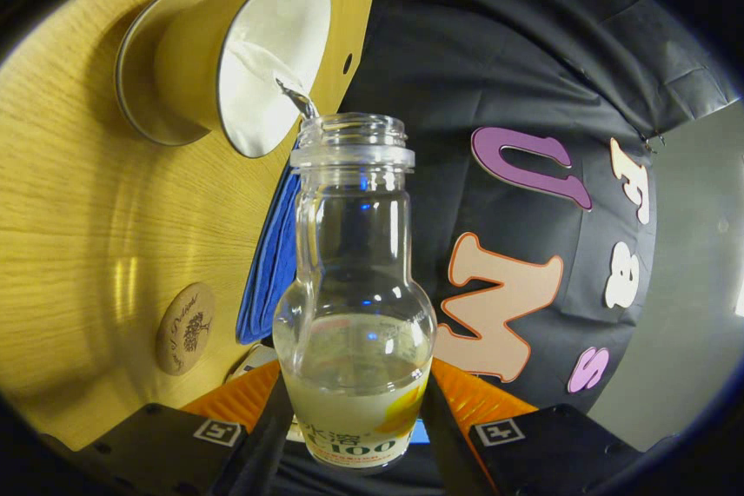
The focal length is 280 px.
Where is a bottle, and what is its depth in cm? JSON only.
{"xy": [355, 313], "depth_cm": 8.0}
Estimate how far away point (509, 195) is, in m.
0.574
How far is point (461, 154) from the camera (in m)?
0.584
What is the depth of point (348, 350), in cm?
7.7
